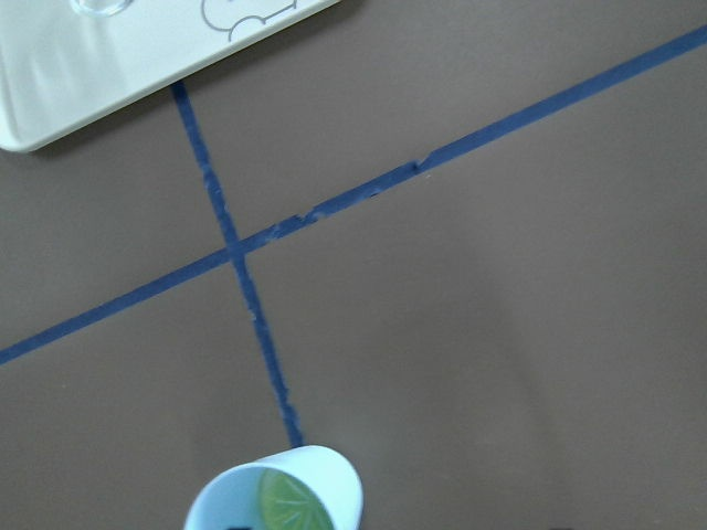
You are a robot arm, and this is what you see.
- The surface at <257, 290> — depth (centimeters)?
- 32.9 centimeters.
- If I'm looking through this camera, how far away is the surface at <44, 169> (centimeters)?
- 37.7 centimeters.
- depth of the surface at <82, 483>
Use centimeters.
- 34.3 centimeters.
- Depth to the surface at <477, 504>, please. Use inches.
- 11.3 inches.
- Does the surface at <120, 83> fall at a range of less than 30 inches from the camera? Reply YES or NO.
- YES.
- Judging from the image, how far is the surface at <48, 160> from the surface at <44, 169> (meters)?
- 0.007 meters.
